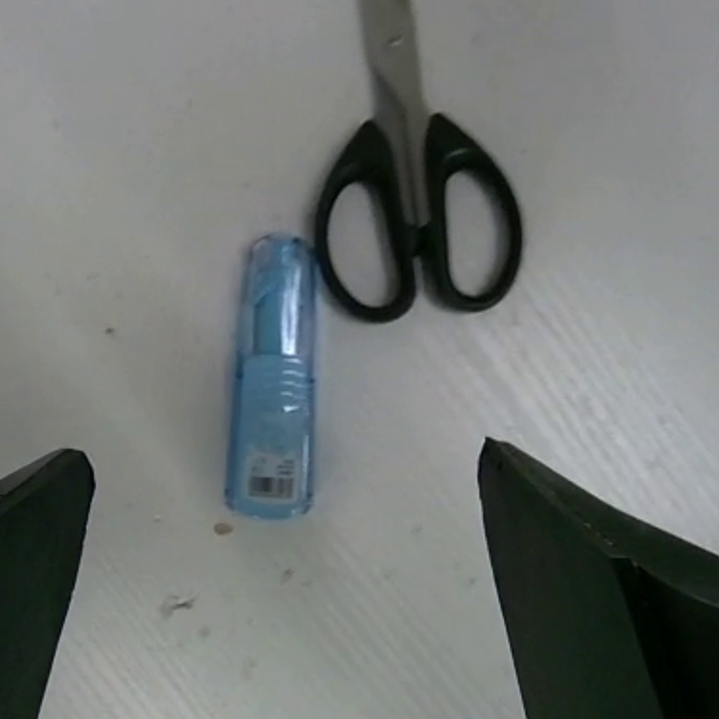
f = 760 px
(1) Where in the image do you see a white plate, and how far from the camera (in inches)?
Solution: I can't tell, because I don't see any white plate.
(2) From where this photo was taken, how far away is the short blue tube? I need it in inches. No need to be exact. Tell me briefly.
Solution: Estimated at 9 inches.
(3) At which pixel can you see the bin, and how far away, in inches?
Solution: I don't see the bin anywhere in the frame.
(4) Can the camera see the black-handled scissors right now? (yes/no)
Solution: yes
